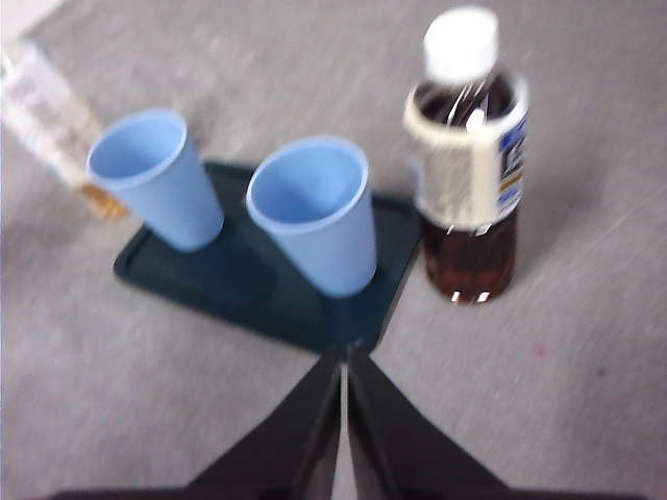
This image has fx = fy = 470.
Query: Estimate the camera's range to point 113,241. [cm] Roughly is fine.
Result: 47cm
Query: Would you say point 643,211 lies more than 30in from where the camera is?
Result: No
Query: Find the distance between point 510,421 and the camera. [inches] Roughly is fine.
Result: 12in
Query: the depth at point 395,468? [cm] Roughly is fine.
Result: 7cm
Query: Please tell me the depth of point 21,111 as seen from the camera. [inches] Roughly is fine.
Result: 15in
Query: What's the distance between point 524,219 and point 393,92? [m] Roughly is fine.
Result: 0.22m
